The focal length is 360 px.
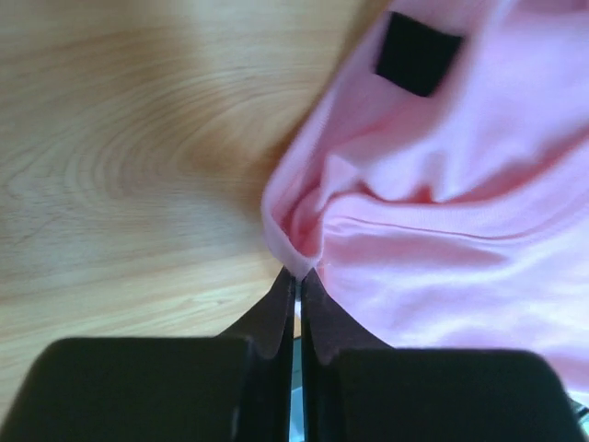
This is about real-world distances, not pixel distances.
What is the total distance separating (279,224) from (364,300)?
6.5 cm

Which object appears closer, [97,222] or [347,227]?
[97,222]

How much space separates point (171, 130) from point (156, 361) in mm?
77

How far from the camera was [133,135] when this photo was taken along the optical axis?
93 millimetres

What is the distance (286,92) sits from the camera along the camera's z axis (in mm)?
102

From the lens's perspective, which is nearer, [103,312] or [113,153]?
[113,153]

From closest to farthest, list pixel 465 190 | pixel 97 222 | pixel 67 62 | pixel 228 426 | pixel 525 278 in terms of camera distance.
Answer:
pixel 228 426 → pixel 67 62 → pixel 97 222 → pixel 465 190 → pixel 525 278

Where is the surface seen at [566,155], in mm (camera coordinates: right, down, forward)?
(99, -25, 132)

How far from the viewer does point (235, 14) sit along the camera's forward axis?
0.081 m

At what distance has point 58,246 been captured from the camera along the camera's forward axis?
4.28 inches

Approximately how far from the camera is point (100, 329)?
5.91 inches

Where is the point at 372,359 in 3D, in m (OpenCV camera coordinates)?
(0.006, 0.012, 0.032)

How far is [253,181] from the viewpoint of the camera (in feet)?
0.405

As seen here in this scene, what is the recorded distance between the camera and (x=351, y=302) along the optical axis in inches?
6.88

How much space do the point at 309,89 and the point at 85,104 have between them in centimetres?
5.8

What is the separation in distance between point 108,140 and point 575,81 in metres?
0.144

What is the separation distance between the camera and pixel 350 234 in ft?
0.494

